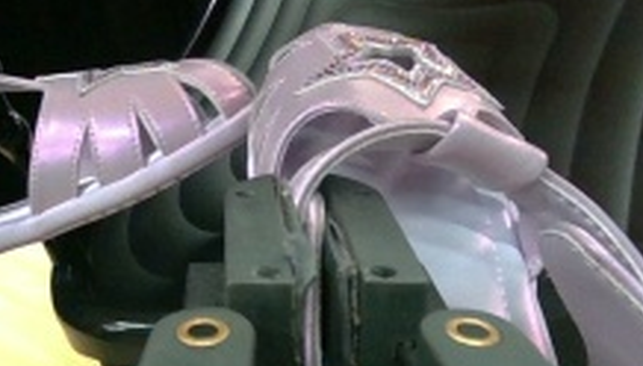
- The point at column 172, row 219 and the point at column 204, row 54: distance? (in cm)
- 9.8 cm.
- Determine the distance from the point at column 204, row 211 to the point at column 7, row 323. (in cm)
- 23.8 cm.
- Which object has the greater depth, the point at column 7, row 323 or the point at column 172, row 219?
- The point at column 7, row 323.
- Tell me how far into the scene the point at column 204, row 54 sits, measured from the camera. (in cm)
- 33.0 cm.
- Could you figure out which of the point at column 293, row 131 and the point at column 204, row 211 is farther away?
- The point at column 204, row 211.
- What's the depth of the point at column 623, row 258 in this frame? (in cm)
- 12.8 cm.
- What's the range from the camera to the point at column 538, row 187? (in cm)
- 12.8 cm.
